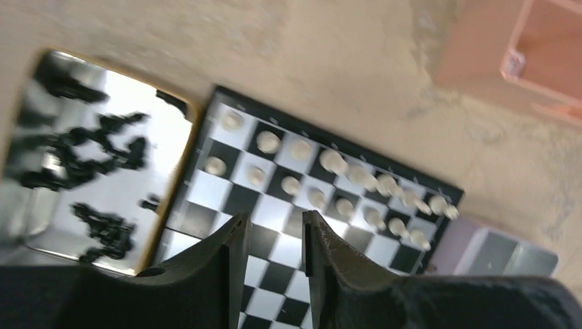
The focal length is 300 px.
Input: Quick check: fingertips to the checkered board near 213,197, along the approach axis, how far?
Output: 85 mm
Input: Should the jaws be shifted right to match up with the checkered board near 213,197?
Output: No
